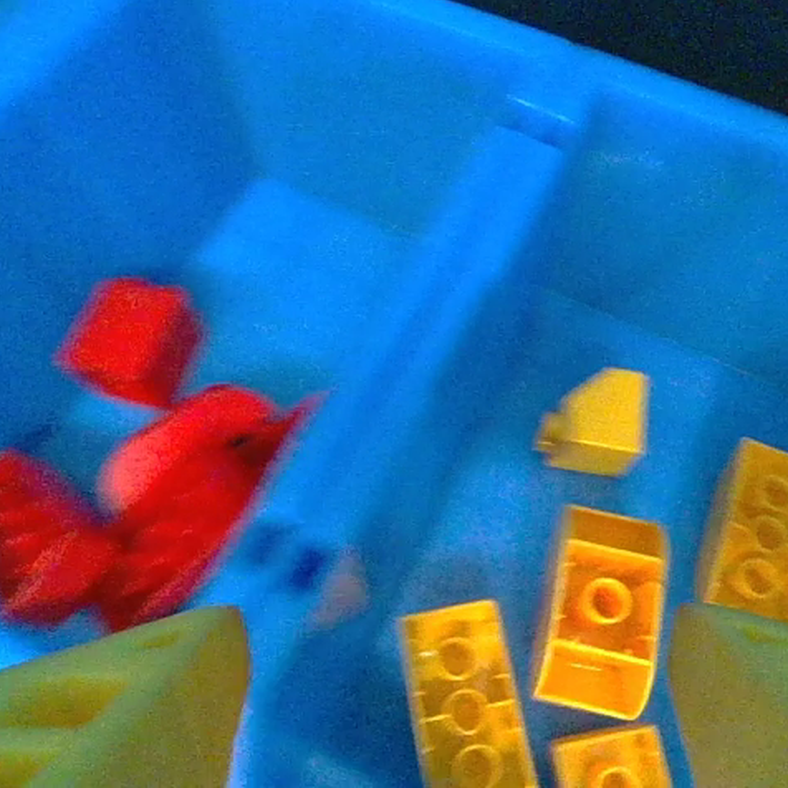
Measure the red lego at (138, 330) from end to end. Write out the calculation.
Physical size ~ 4.5 cm
Endpoints: (107, 392), (160, 287)
Apparent size = sqrt((160 - 107)**2 + (392 - 287)**2) = 118 px
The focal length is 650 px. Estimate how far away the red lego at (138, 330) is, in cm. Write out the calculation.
Distance from the camera = focal length * physical size / apparent size = 650 * 4.5 / 118 = 24.8 cm
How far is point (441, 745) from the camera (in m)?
0.198
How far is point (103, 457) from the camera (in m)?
0.254
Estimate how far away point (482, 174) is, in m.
0.176
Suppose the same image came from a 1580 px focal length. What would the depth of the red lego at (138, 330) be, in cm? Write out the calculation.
Distance from the camera = focal length * physical size / apparent size = 1580 * 4.5 / 118 = 60.3 cm
